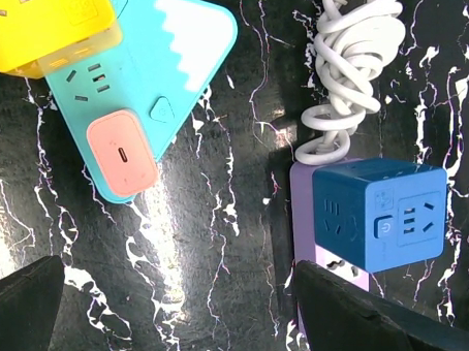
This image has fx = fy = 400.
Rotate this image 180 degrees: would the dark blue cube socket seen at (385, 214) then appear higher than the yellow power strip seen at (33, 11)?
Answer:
Yes.
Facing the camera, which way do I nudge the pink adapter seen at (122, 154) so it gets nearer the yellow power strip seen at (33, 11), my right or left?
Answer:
Right.
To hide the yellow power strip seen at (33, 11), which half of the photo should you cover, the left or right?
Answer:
Left.
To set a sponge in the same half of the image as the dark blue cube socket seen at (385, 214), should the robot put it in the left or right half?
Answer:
Right.
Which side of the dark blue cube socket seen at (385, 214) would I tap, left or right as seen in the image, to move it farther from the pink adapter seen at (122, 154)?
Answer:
Left.
